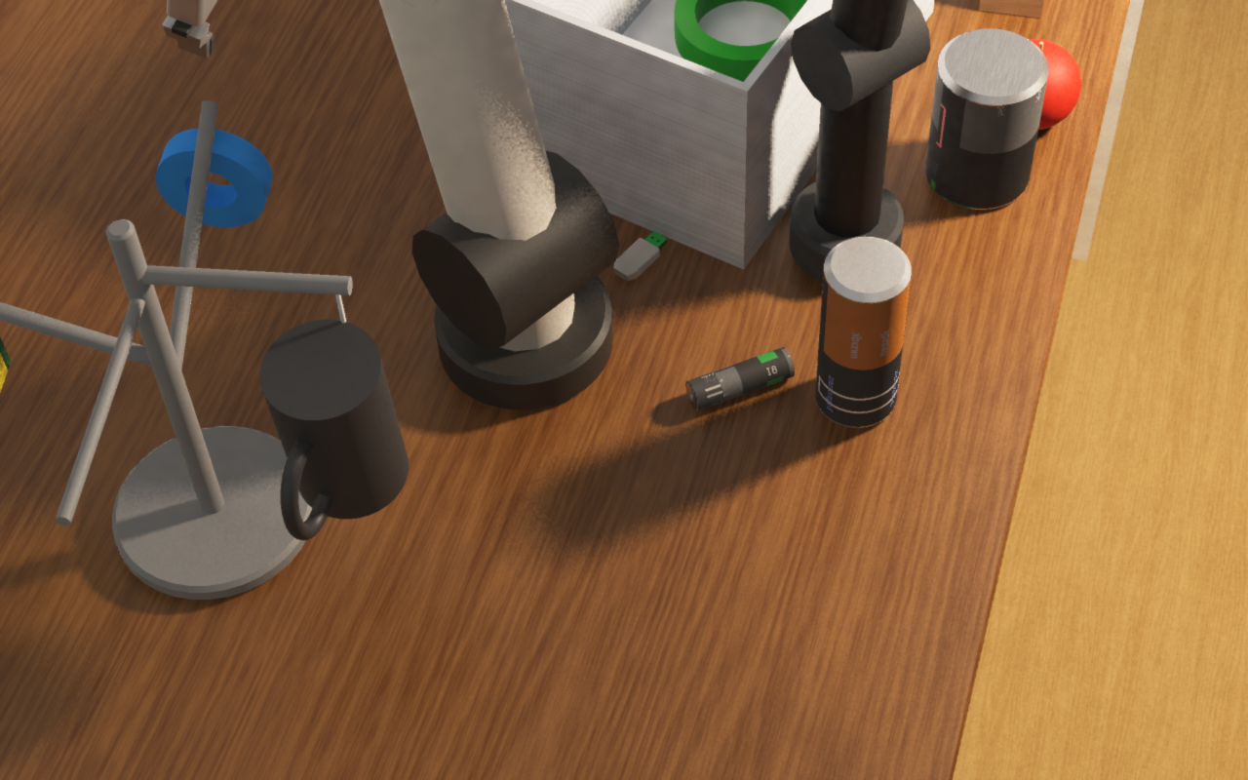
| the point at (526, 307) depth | 128 centimetres |
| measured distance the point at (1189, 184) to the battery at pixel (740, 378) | 122 centimetres |
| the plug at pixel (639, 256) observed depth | 143 centimetres |
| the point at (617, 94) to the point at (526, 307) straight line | 18 centimetres |
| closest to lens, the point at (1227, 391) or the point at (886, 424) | the point at (886, 424) |
